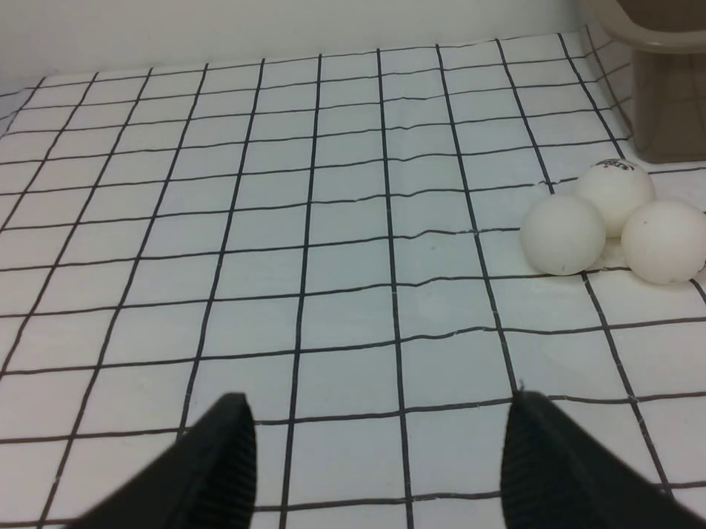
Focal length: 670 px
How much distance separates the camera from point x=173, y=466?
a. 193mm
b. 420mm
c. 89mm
c
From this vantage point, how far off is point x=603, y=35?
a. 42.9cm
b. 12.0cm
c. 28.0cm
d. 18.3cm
a
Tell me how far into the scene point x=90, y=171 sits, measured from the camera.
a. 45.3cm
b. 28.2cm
a
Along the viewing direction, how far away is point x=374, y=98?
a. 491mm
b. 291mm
a
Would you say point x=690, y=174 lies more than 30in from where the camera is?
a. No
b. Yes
a
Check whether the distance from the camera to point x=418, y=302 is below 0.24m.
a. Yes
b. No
b
